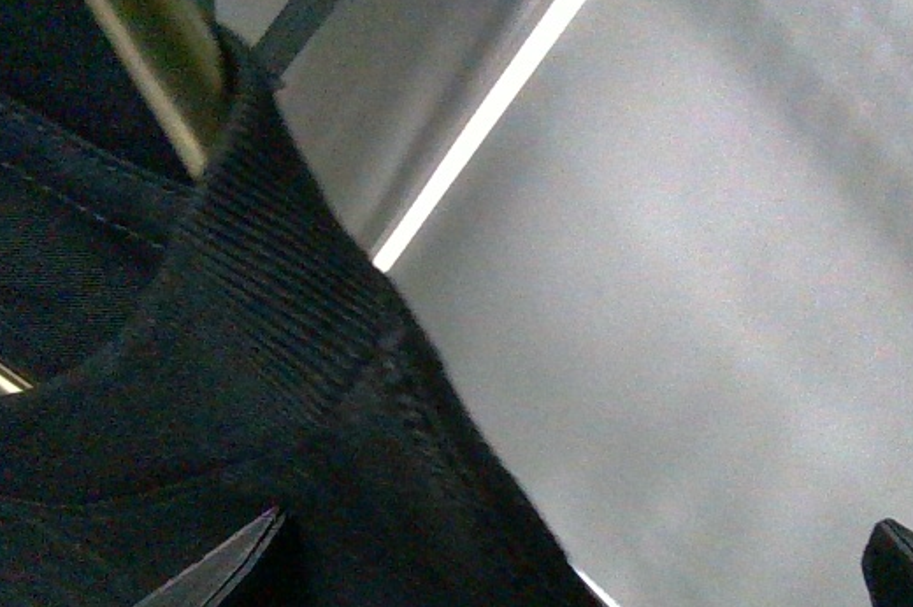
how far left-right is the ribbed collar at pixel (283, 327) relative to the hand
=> Seen from the wrist camera, the ribbed collar at pixel (283, 327) is offset from the fingertips by 3.5 cm to the left.
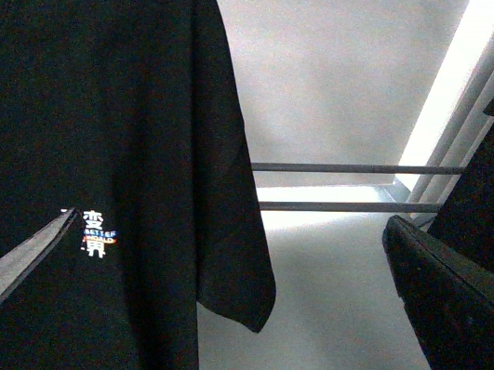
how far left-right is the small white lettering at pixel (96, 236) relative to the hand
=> Seen from the wrist camera, the small white lettering at pixel (96, 236) is offset from the fingertips by 8.8 cm to the left.
